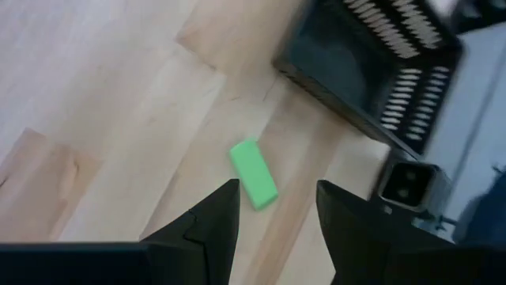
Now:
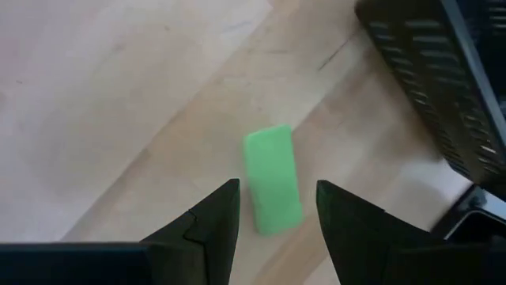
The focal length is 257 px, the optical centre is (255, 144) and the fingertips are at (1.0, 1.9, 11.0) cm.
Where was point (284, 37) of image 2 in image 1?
[237, 89]
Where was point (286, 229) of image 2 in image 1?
[271, 204]
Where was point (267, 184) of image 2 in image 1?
[251, 177]
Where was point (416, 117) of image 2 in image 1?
[334, 113]
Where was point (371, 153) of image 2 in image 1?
[312, 142]
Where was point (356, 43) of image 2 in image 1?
[280, 81]
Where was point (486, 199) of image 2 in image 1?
[404, 153]
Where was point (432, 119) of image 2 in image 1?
[340, 112]
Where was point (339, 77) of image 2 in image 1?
[276, 102]
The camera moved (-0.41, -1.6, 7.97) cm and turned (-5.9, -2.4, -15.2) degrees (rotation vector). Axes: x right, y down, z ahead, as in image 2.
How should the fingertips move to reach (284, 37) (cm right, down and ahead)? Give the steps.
Match in image 1: (237, 89)
Lens distortion: small
Without the rotation = (237, 89) rotated by (5.9, 2.4, 15.2) degrees = (266, 59)
Disparity in y = 59 - 37 = 22 px
Pixels from centre = 59 - 144 = -85 px
Depth = (focal length * move down - pixels from centre * move ahead) / disparity = (257 * (-1.6) - (-85) * 7.97) / 22 = (-411.2 - (-677.45)) / 22 = 266.25 / 22 = 12.1 cm
Right of the camera = (x - centre x) * depth / focal length = (284 - 255) * 12.1 / 257 = 1.4 cm
Down from the camera = (y - centre y) * depth / focal length = (37 - 144) * 12.1 / 257 = -5.0 cm
From the fingertips = (right, down, depth) - fingertips = (1.4, -5.0, 12.1) - (1.0, 1.9, 11.0) = (0.4, -6.9, 1.1) cm
Is that point where the fingertips would close? no
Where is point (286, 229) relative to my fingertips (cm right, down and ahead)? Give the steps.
Match in image 1: (271, 204)
Lens distortion: small
Without the rotation = (271, 204) rotated by (5.9, 2.4, 15.2) degrees = (269, 180)
Disparity in y = 180 - 229 = -49 px
Pixels from centre = 180 - 144 = 36 px
Depth = (focal length * move down - pixels from centre * move ahead) / disparity = (257 * (-1.6) - 36 * 7.97) / (-49) = (-411.2 - 286.92) / (-49) = -698.12 / (-49) = 14.2 cm
Right of the camera = (x - centre x) * depth / focal length = (286 - 255) * 14.2 / 257 = 1.7 cm
Down from the camera = (y - centre y) * depth / focal length = (229 - 144) * 14.2 / 257 = 4.7 cm
From the fingertips = (right, down, depth) - fingertips = (1.7, 4.7, 14.2) - (1.0, 1.9, 11.0) = (0.7, 2.8, 3.2) cm
Is that point where the fingertips would close? no
